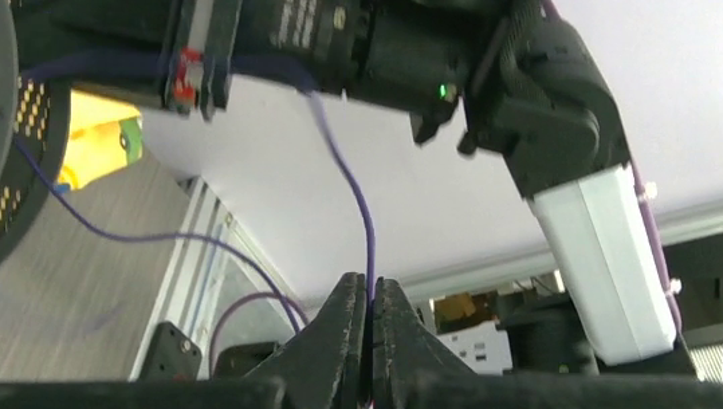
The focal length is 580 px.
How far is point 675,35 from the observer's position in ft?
1.955

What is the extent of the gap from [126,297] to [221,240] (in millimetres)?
200

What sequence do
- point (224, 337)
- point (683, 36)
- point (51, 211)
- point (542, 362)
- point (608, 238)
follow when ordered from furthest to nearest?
point (224, 337) > point (683, 36) > point (51, 211) > point (542, 362) > point (608, 238)

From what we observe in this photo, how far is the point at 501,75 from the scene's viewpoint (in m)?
0.250

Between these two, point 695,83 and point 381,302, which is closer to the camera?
point 381,302

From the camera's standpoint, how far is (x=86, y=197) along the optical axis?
0.548 meters

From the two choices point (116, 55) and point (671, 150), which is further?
point (671, 150)

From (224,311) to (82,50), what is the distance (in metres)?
0.512

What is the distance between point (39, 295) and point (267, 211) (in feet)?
1.156

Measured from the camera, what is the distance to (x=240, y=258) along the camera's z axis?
2.550 ft

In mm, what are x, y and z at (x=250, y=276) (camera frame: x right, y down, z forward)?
(-151, 99, 793)

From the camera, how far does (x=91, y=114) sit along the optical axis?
0.526 metres

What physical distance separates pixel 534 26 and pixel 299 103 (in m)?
0.449

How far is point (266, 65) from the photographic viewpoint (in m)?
0.252

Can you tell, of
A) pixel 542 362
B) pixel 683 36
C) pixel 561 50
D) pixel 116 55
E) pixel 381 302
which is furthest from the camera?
pixel 683 36

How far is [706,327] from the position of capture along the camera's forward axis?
155.51 inches

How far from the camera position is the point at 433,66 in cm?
25.9

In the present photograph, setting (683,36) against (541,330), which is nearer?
(541,330)

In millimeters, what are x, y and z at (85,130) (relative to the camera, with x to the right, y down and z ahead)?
(-253, -68, 537)

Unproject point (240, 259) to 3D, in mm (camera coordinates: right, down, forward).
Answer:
(-160, 74, 777)

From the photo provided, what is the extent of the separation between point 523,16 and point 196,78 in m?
0.137

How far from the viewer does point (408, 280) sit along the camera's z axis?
2.829 ft

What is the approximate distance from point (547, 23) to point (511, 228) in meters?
0.542
